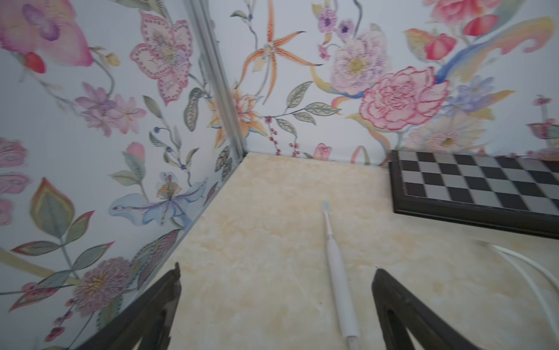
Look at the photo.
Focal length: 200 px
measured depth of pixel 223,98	22.4 inches
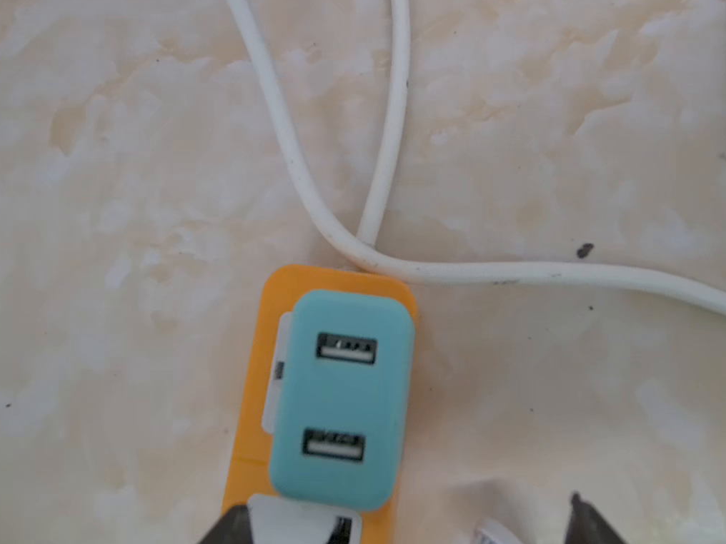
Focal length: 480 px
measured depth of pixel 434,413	6.5 inches
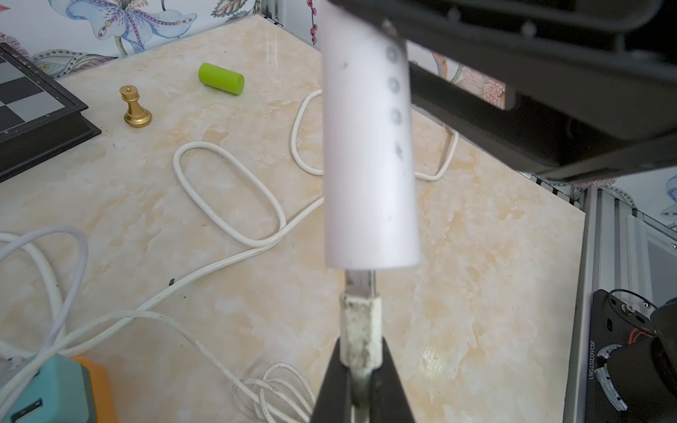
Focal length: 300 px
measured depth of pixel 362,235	2.5 inches
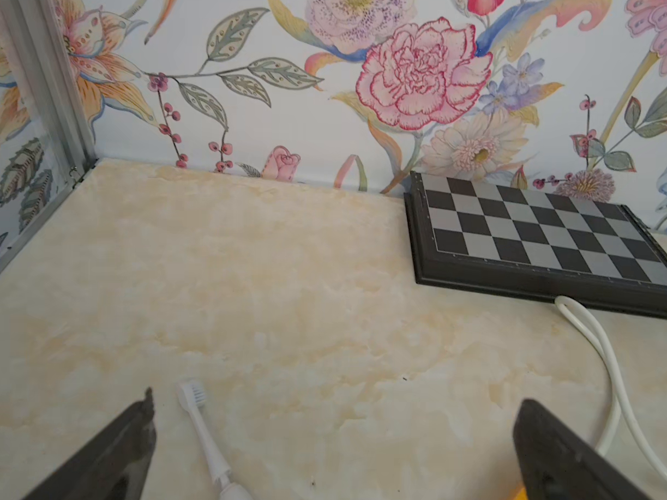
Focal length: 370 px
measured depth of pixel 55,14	15.7 inches
